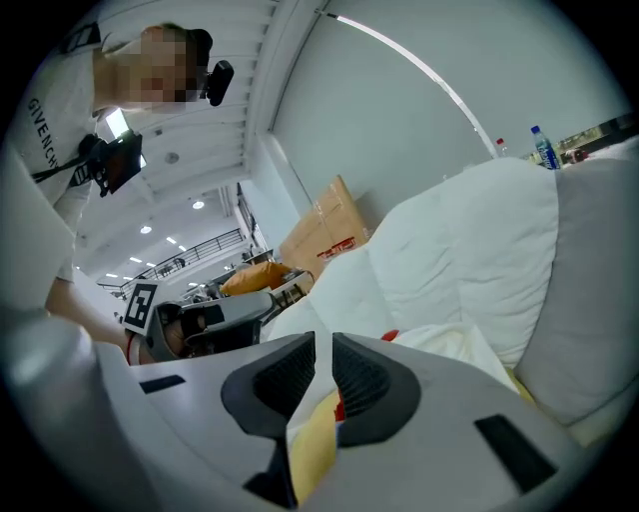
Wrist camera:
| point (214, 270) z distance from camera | 659cm |
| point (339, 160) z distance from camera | 135cm |
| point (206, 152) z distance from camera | 197cm |
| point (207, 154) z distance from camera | 203cm |
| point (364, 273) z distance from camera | 43cm |
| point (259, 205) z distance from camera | 323cm |
